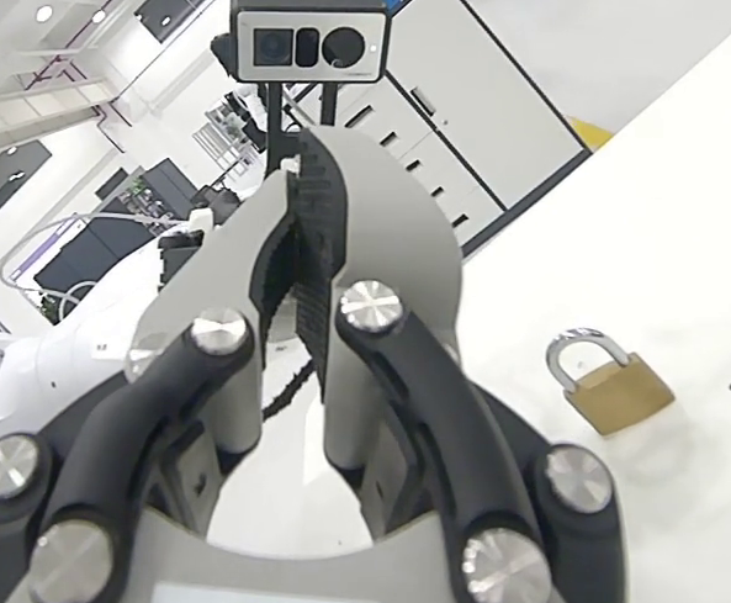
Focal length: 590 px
Which sits further from the lens, point (69, 1) or the gold lock seen at (612, 391)? Answer in a sentence.
It would be point (69, 1).
depth check: point (653, 260) beyond point (409, 52)? Reply YES or NO.
NO
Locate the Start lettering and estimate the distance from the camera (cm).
I can't spot any Start lettering.
